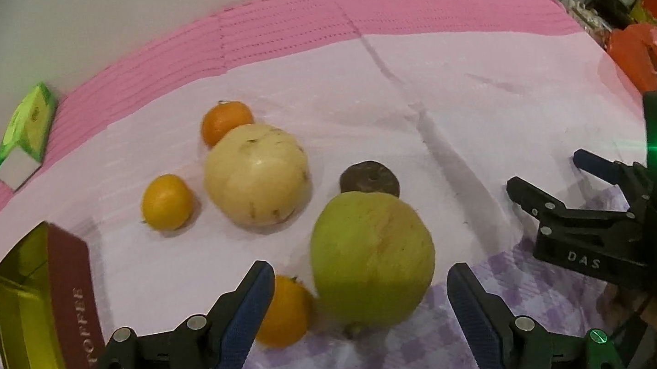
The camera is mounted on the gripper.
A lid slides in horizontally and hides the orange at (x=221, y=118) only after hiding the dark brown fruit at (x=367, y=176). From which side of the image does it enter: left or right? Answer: right
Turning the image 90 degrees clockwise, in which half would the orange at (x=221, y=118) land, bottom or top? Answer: top
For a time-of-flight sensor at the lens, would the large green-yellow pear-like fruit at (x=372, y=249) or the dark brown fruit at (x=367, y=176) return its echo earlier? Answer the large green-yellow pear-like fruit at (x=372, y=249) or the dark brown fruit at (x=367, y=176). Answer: the large green-yellow pear-like fruit
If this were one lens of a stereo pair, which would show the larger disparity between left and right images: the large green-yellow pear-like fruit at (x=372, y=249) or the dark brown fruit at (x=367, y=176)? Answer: the large green-yellow pear-like fruit
